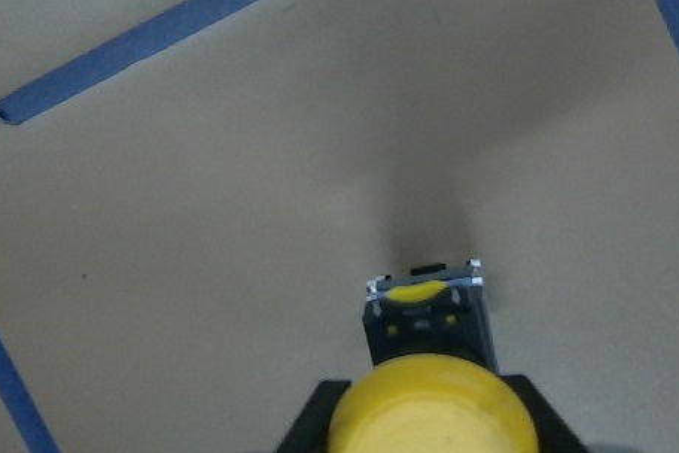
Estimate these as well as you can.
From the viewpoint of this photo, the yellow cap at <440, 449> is 0.136 m away.
